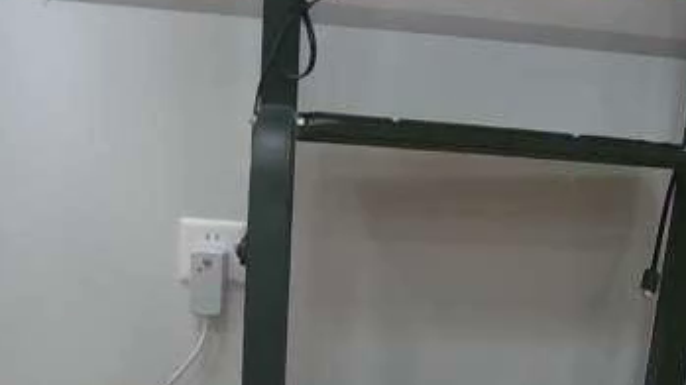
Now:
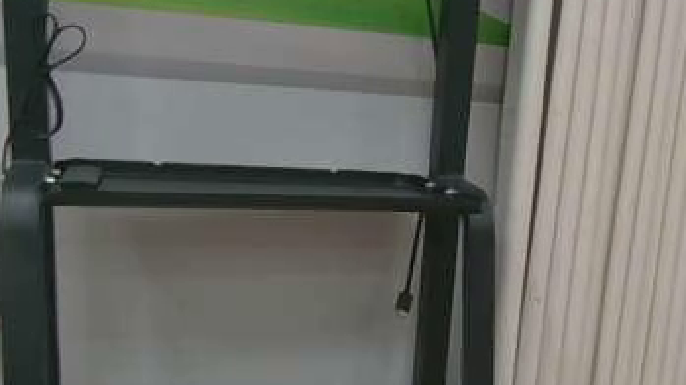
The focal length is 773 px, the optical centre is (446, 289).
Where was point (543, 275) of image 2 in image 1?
out of view
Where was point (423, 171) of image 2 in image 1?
[677, 140]
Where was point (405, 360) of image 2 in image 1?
[635, 350]
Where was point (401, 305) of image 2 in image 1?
[647, 284]
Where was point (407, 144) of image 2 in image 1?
[659, 112]
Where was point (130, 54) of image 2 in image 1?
[376, 5]
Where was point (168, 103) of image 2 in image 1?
[409, 58]
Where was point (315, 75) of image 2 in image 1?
[562, 31]
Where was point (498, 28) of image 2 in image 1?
out of view
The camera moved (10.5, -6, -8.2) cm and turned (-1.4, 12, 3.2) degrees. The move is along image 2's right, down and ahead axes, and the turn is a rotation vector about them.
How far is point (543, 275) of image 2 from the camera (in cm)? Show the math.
In image 1: out of view, so can't triangulate
Depth ≈ 111.1 cm
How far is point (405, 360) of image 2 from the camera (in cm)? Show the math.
In image 1: (635, 350)
Lens distortion: small
Without the rotation = (635, 350) rotated by (1.4, -12, -3.2) degrees = (472, 324)
Shift in x = 472 − 405 = 67 px
Pixels from centre = 472 − 446 = 26 px
Depth = (focal length × move right − pixels from centre × move ahead) ÷ shift = (773 × 10.5 − 26 × (-8.2)) ÷ 67 = (8116.5 − (-213.2)) ÷ 67 = 8329.7 ÷ 67 = 124.3 cm
